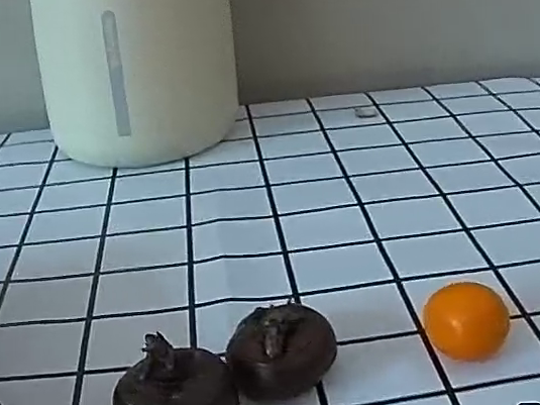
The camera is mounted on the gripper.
For the orange fruit at (463, 315), the width is 3.3 centimetres.
The range from the camera to the orange fruit at (463, 315) is 27.2 centimetres.
